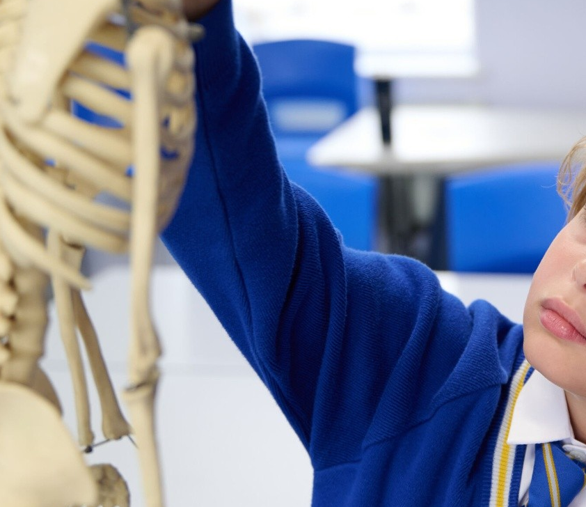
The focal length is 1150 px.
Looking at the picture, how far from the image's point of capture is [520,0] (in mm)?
4656

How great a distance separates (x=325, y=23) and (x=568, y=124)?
139 cm

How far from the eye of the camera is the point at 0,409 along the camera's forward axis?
0.68 metres

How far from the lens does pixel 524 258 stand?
8.44 feet

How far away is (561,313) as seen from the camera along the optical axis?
3.08ft

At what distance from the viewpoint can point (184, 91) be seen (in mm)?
628

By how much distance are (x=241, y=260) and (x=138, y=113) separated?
37 cm

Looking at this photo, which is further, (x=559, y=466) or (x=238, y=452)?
(x=238, y=452)

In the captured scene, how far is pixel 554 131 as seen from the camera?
3.97 metres

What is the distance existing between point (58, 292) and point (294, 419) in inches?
18.0

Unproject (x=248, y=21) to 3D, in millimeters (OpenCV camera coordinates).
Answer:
(-191, -1018, 5107)

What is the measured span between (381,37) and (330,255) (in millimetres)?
4117

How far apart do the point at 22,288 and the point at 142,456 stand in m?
0.13

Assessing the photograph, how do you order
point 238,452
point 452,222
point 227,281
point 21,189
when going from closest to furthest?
point 21,189, point 227,281, point 238,452, point 452,222

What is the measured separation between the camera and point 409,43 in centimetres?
499

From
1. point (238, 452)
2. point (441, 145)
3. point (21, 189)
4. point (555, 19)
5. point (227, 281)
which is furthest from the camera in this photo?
point (555, 19)

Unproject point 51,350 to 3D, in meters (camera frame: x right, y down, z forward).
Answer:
(-0.45, 0.18, 2.18)

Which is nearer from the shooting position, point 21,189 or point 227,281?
point 21,189

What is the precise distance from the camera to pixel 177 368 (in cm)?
213

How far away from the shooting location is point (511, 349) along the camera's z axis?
1.15 meters

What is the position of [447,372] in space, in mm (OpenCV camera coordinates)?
(152, 116, 1115)

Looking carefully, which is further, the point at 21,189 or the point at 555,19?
the point at 555,19

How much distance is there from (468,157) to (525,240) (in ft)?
3.58
